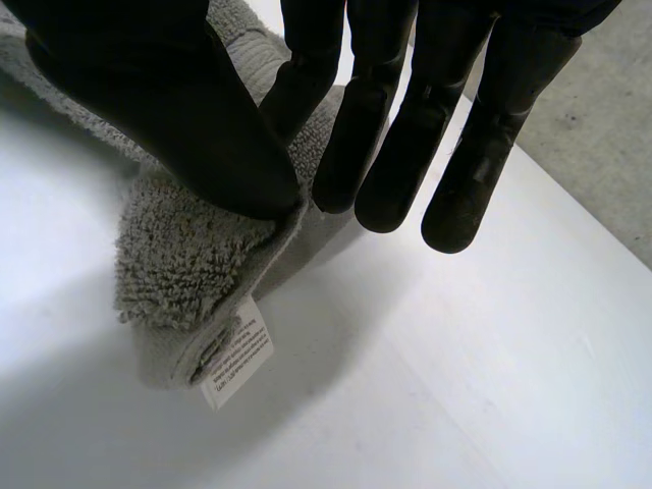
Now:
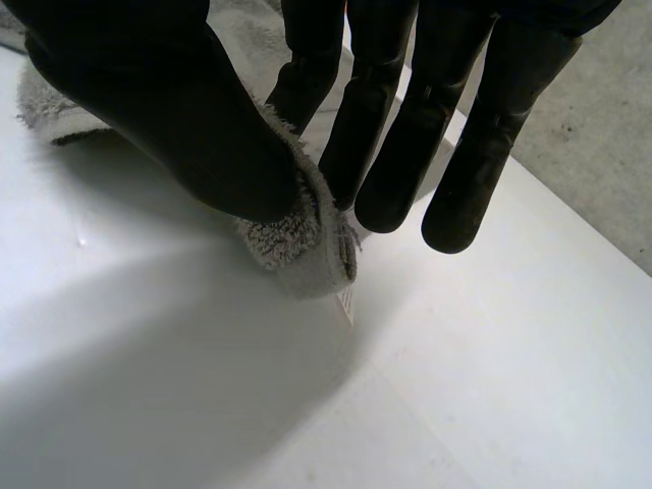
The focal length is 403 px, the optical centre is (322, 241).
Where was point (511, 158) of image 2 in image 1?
[516, 145]
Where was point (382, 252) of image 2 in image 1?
hidden
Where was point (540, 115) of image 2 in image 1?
[545, 104]
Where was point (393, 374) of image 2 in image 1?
[387, 323]
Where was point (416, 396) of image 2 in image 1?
[406, 343]
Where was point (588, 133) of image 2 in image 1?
[591, 123]
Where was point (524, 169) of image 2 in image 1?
[527, 156]
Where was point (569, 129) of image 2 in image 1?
[573, 118]
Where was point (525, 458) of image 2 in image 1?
[499, 401]
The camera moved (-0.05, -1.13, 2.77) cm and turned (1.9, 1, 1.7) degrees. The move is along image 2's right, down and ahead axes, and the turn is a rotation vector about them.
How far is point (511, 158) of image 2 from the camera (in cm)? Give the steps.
Same point in image 1: (516, 145)
Lens distortion: small
Without the rotation = (516, 145) rotated by (-1.9, -1, -1.7) degrees = (503, 154)
Shift in x = 503 − 511 = -8 px, too small to triangulate
Depth ≈ 61.8 cm
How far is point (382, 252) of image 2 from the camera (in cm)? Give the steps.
Same point in image 1: hidden, so can't triangulate
Depth ≈ 24.0 cm
